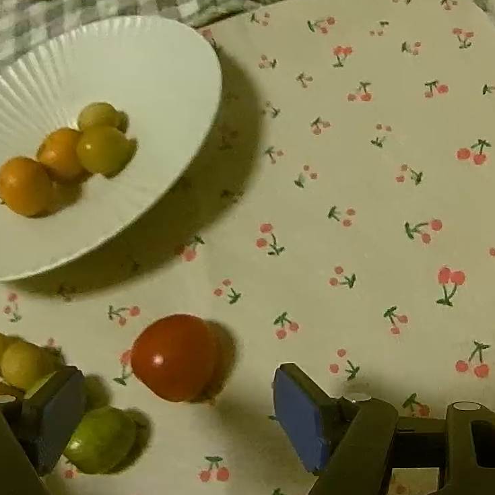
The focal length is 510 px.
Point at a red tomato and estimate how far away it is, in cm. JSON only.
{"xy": [173, 355], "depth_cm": 20.4}
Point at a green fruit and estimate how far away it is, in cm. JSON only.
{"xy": [106, 435], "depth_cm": 20.2}
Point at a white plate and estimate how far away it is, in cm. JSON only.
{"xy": [151, 67], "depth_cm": 31.2}
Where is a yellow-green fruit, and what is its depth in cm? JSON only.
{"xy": [23, 365], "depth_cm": 23.8}
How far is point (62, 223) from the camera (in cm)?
28.6
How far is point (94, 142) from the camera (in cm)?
28.6
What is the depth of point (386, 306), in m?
0.20
